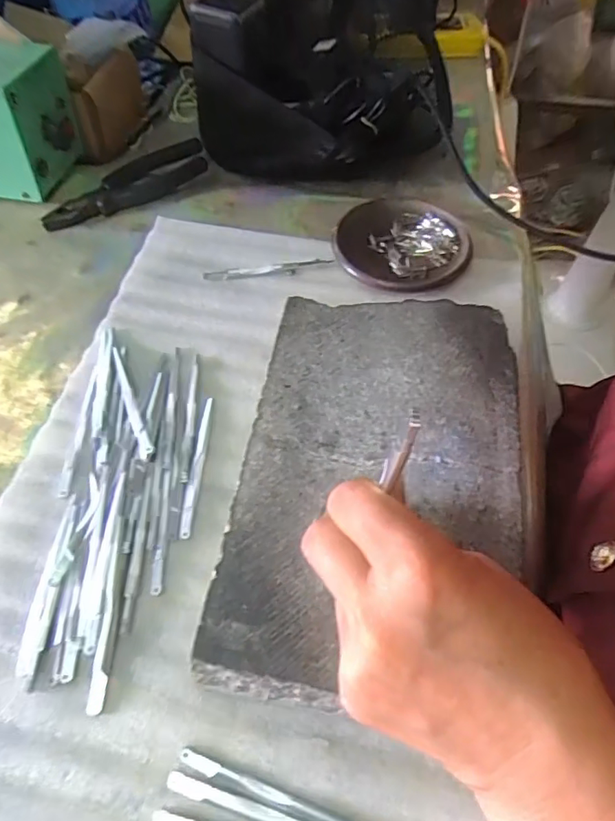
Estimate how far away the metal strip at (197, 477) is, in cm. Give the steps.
Edges: (210, 398), (182, 540)
Real size parallel to the image plane ~ 9.5 cm
Size in the image = sqrt((210 - 182)**2 + (540 - 398)**2) = 145 px
Focal length ~ 530 px
Distance = focal length * real size / size in the image = 530 * 9.5 / 145 = 34.7 cm
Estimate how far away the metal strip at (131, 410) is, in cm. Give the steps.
Edges: (112, 347), (150, 460)
Real size parallel to the image plane ~ 8.3 cm
Size in the image = sqrt((150 - 112)**2 + (460 - 347)**2) = 119 px
Distance = focal length * real size / size in the image = 530 * 8.3 / 119 = 37.0 cm
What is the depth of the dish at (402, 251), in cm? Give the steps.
Edges: (333, 244), (472, 245)
Real size parallel to the image plane ~ 11.9 cm
Size in the image = sqrt((472 - 333)**2 + (245 - 244)**2) = 139 px
Distance = focal length * real size / size in the image = 530 * 11.9 / 139 = 45.4 cm
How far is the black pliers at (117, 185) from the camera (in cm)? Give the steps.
Edges: (41, 218), (206, 157)
Real size parallel to the image plane ~ 16.8 cm
Size in the image = sqrt((206 - 41)**2 + (218 - 157)**2) = 176 px
Distance = focal length * real size / size in the image = 530 * 16.8 / 176 = 50.6 cm
